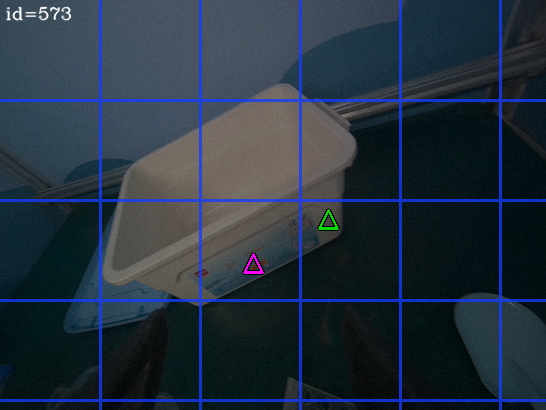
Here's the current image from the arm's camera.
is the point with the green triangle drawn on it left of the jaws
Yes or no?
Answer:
No
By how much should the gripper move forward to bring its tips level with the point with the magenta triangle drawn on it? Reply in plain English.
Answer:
The fingertips would draw level with the point with the magenta triangle drawn on it after a forward move of 189mm.
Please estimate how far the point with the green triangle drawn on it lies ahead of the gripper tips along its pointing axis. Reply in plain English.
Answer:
Counting only the direction the gripper points, the point with the green triangle drawn on it is ahead of the jaw tips by 203mm.
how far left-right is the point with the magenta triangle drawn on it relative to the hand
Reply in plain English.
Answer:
Laterally, the point with the magenta triangle drawn on it lies away from the gripper tips by 9mm to the right.
